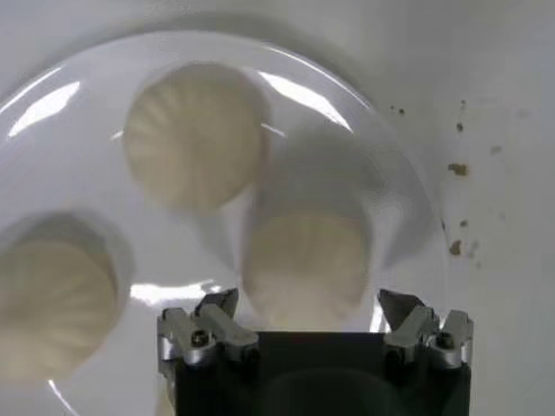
The point at (76,104) is how far from the camera? No need to be exact. Say it as you would aloud.
Answer:
Two hundred twenty-seven millimetres.
Along the viewing direction, how far away is the point at (18,263)? No need to be exact. Say it as you would aloud.
Answer:
Two hundred ten millimetres.
What's the z-distance of the point at (461,96) from the camera? No need to be exact. Say it as you would aloud.
Answer:
Two hundred fifty-seven millimetres.
Kindly provide the distance between the point at (554,218) and the point at (76,104). No need to be exact. Say it as you would aloud.
Answer:
Three hundred thirty-seven millimetres.
